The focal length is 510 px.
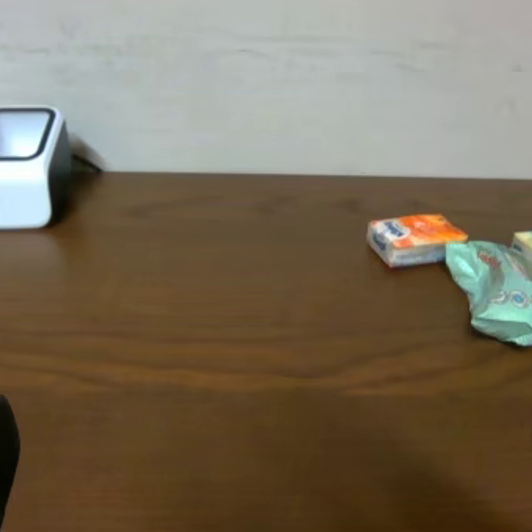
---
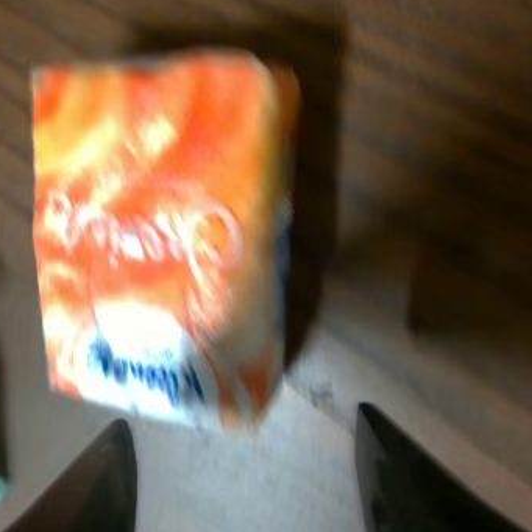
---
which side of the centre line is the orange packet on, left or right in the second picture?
left
